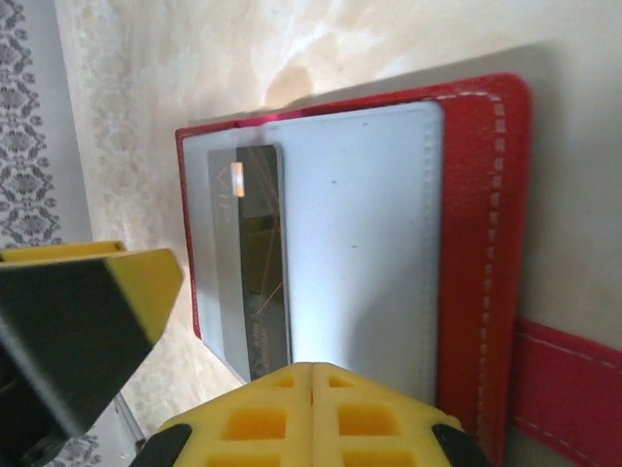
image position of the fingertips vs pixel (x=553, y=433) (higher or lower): higher
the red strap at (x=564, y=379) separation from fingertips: 2 inches
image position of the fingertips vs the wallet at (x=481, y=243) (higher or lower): lower
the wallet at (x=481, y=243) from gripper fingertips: 2 inches
